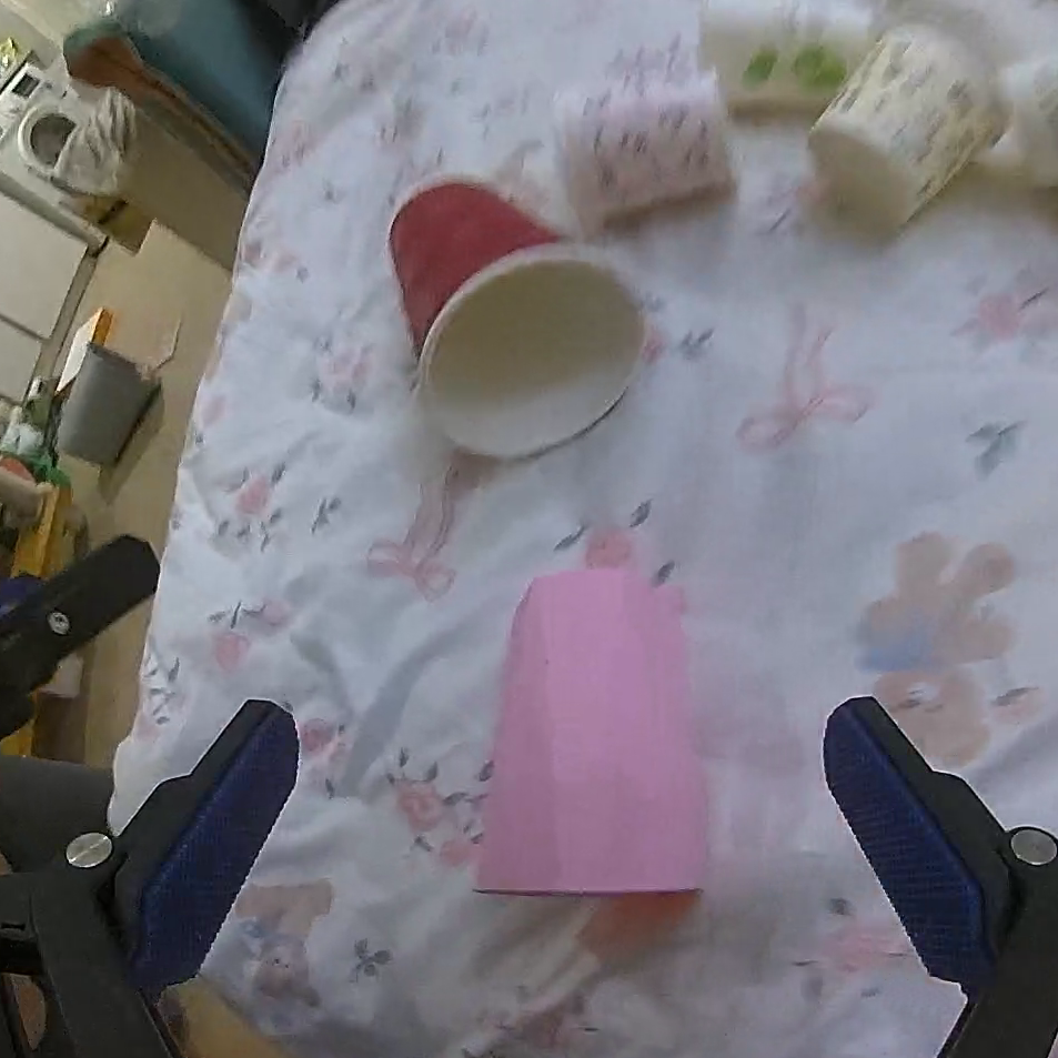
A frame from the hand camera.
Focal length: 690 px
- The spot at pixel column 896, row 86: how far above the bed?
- approx. 0.063 metres
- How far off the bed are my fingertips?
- approx. 0.093 metres
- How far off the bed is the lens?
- approx. 0.215 metres
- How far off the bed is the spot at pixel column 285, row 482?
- approx. 0.000 metres
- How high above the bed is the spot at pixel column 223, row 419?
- approx. 0.020 metres
